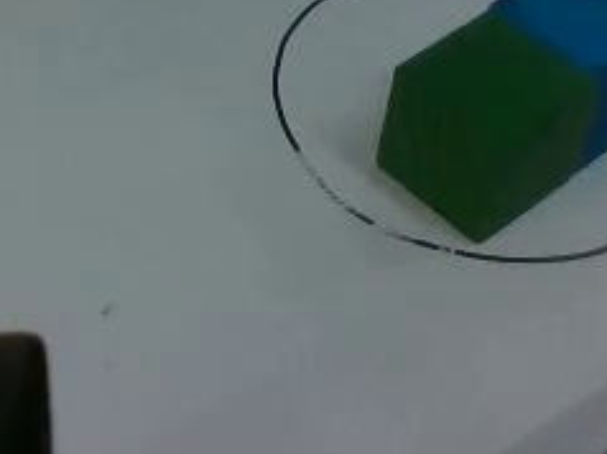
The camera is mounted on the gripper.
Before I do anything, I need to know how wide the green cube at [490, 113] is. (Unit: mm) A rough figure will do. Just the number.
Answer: 69
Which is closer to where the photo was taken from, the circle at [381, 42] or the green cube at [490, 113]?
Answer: green cube
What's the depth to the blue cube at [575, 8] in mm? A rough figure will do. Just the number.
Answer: 537
